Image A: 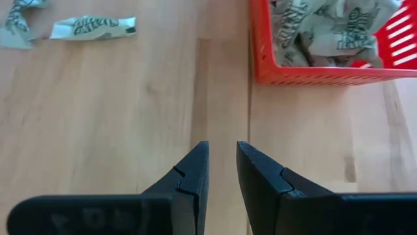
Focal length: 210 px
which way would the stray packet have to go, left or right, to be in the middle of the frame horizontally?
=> right
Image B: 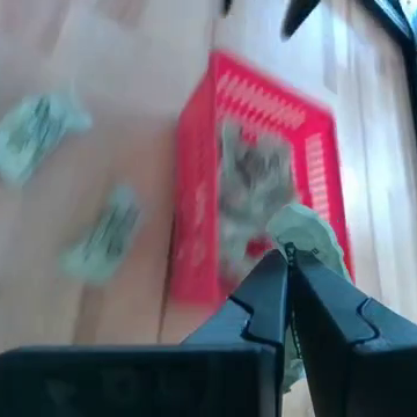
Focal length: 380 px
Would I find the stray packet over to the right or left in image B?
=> left
